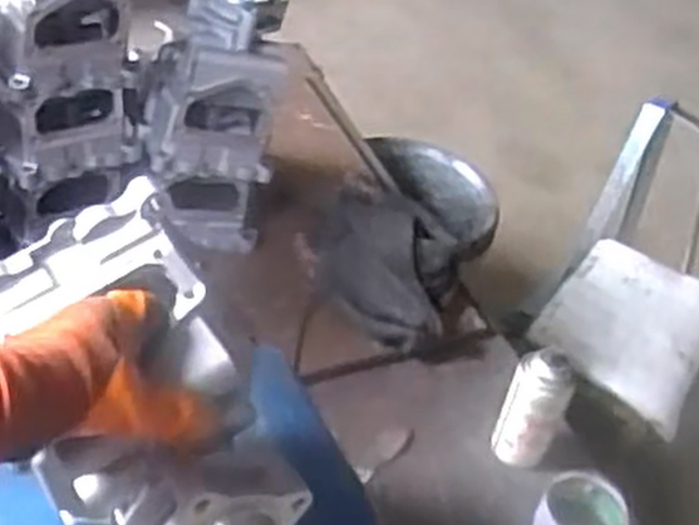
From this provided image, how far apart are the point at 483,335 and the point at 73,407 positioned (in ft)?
2.823

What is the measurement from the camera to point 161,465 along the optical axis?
53.3cm

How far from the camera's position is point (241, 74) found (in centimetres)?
113.2

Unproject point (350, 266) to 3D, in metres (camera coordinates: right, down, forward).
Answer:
(0.000, 0.005, 1.258)

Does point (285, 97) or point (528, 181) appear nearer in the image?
point (285, 97)

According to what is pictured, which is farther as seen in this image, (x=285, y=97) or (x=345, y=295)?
(x=285, y=97)

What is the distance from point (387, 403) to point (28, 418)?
2.485 ft

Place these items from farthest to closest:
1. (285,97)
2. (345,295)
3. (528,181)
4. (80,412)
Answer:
(528,181), (285,97), (345,295), (80,412)

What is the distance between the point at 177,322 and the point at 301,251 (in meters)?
0.721

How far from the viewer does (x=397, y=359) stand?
121.7cm

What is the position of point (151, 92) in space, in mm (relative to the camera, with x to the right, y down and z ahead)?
(-241, -207, 1192)

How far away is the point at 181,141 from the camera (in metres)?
1.170

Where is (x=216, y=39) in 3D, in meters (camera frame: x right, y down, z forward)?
(-0.154, -0.257, 1.144)

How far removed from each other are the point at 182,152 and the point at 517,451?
0.514 m

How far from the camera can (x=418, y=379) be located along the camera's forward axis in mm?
1223

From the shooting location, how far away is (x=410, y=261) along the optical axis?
1237 millimetres

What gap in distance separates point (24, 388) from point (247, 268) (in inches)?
32.65

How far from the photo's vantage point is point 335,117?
1598mm

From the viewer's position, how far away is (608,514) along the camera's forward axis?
3.488 ft

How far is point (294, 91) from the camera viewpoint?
1.610 m

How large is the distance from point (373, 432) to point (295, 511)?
22.39 inches

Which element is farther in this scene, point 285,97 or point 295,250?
point 285,97

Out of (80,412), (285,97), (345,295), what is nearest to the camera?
(80,412)
